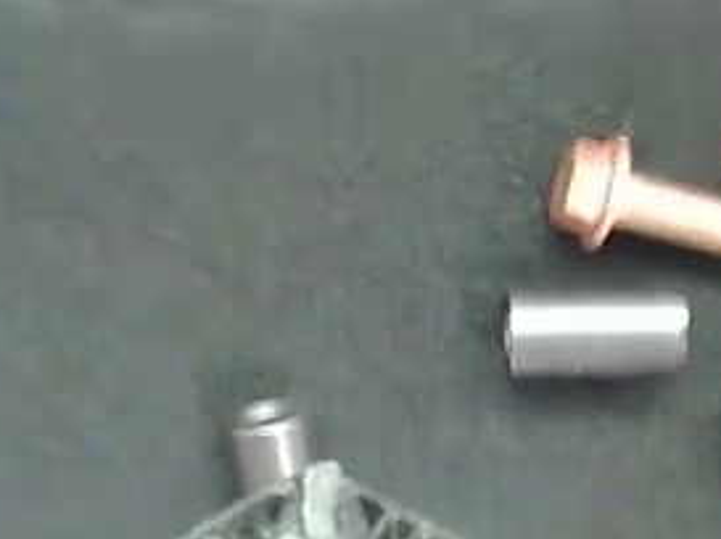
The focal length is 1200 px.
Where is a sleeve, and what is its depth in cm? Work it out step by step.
Pixel: (268, 445)
Endpoints: (230, 449), (306, 440)
Size in pixels = √((306 - 230)² + (449 - 440)²) = 77 px
Real size ≈ 1.5 cm
Depth = focal length · real size / size in pixels = 1200 · 1.5 / 77 = 23.4 cm
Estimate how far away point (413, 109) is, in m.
0.223
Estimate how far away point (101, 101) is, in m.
0.222
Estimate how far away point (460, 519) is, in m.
0.243
